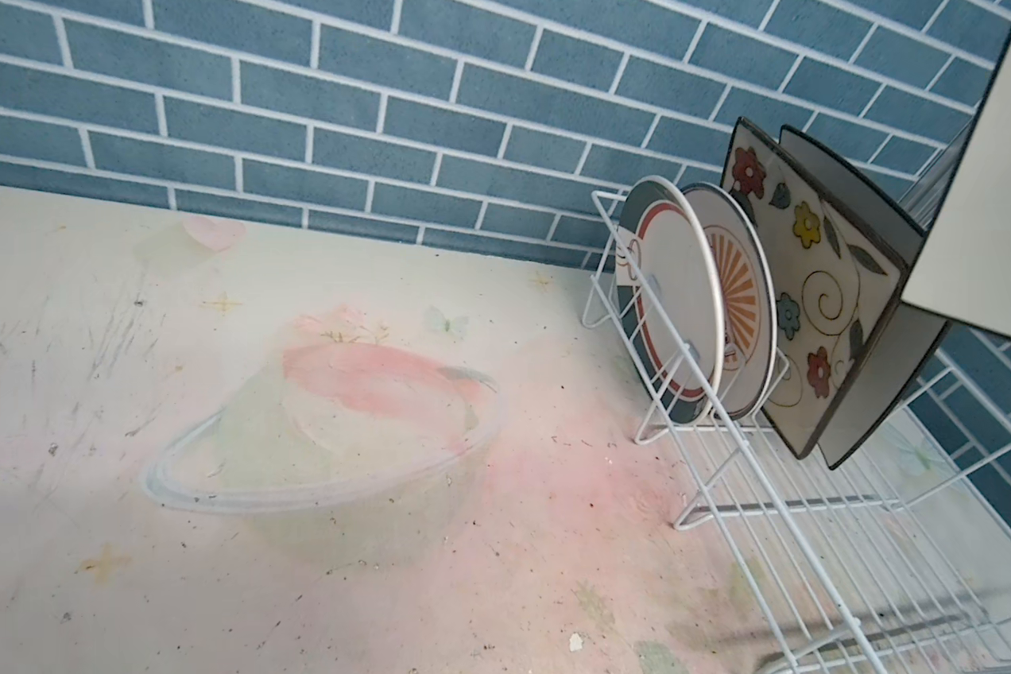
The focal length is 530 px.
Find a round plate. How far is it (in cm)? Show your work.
Position in the image: (663, 240)
Edge pixels: (645, 179), (693, 421)
Size in the image = sqrt((693 - 645)**2 + (421 - 179)**2) = 247 px
True size ~ 19.1 cm
Distance = focal length * true size / size in the image = 530 * 19.1 / 247 = 41.0 cm
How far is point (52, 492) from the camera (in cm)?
31.1
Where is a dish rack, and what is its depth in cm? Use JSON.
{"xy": [885, 631], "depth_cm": 42.7}
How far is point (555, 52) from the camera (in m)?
0.49
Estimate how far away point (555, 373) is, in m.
0.50
